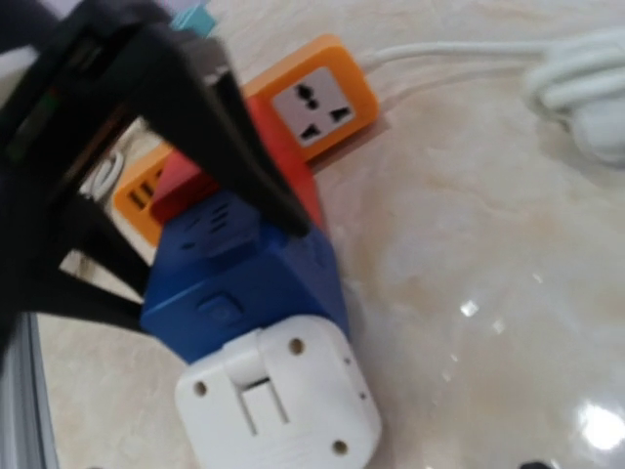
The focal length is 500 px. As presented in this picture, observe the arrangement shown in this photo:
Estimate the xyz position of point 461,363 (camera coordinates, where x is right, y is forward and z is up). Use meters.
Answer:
(0.054, 0.169, -0.045)

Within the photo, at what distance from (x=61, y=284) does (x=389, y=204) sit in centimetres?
14.7

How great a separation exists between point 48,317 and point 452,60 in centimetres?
34.3

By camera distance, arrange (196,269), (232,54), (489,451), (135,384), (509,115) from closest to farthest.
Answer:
(489,451), (196,269), (509,115), (135,384), (232,54)

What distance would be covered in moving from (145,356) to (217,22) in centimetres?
44.5

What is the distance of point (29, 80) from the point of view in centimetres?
12.6

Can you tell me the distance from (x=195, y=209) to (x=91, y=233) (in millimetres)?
47

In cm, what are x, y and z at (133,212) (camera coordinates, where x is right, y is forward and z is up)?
(-9.6, 26.5, 1.2)

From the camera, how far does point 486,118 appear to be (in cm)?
23.3

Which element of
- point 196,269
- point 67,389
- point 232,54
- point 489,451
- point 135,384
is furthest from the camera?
point 232,54

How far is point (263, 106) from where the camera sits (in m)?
0.248

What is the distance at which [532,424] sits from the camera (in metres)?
0.143

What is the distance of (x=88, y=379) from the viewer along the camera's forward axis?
28.4 cm

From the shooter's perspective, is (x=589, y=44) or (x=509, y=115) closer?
(x=589, y=44)

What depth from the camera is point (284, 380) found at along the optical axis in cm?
15.9

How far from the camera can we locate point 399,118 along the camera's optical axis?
0.270 m

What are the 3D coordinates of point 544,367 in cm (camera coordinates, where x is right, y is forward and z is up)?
(7.8, 15.1, -4.4)

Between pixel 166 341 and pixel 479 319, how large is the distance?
0.113m

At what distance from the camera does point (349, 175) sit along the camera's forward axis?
0.263m

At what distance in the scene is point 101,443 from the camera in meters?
0.244

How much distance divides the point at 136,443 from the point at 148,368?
42 mm

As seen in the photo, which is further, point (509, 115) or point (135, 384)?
point (135, 384)

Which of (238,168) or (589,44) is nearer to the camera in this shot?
(238,168)
